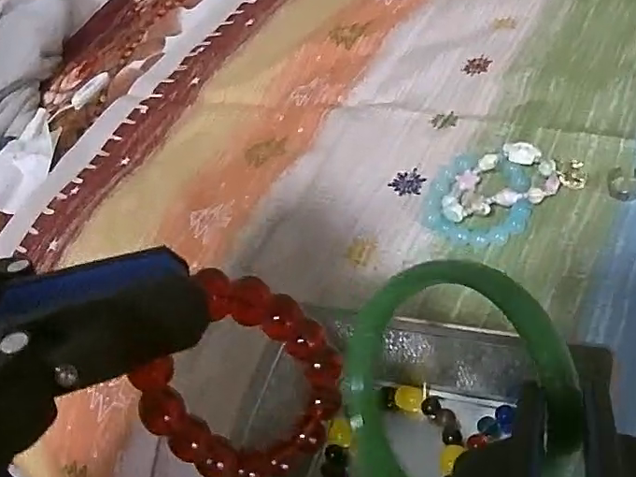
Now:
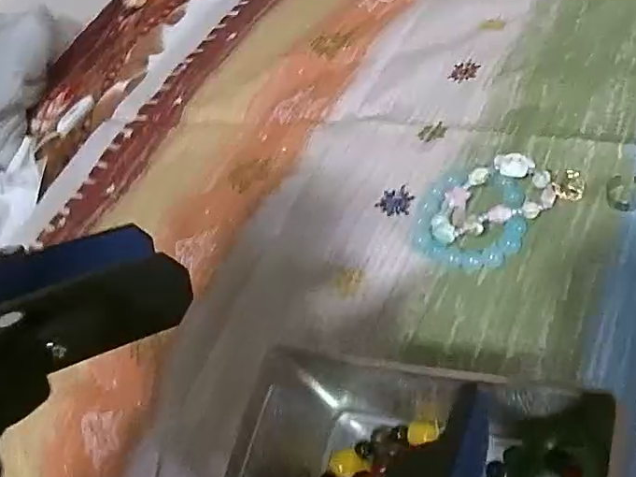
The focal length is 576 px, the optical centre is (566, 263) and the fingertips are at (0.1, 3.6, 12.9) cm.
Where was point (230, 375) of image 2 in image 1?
[241, 335]
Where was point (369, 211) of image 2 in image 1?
[382, 190]
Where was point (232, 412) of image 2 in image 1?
[241, 370]
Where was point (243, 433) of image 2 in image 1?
[251, 388]
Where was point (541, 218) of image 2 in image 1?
[545, 203]
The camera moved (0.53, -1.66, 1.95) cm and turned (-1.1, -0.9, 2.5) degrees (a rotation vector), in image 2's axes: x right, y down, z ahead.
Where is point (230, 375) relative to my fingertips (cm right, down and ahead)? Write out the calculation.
In image 1: (241, 335)
Lens distortion: too large to triangulate
Depth by eye ≈ 26.7 cm
Right of the camera ≈ -18.1 cm
Down from the camera ≈ 6.0 cm
From the fingertips = (right, down, depth) - fingertips = (-18.1, 6.0, 26.7) - (0.1, 3.6, 12.9) = (-18.2, 2.4, 13.8) cm
Would closing now pinch that exact spot? no
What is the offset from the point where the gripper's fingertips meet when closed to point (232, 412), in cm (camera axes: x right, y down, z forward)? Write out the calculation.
In image 1: (241, 370)
Lens distortion: too large to triangulate
Depth by eye ≈ 25.4 cm
Right of the camera ≈ -17.3 cm
Down from the camera ≈ 7.7 cm
From the fingertips = (right, down, depth) - fingertips = (-17.3, 7.7, 25.4) - (0.1, 3.6, 12.9) = (-17.4, 4.1, 12.5) cm
Would closing now pinch that exact spot? no
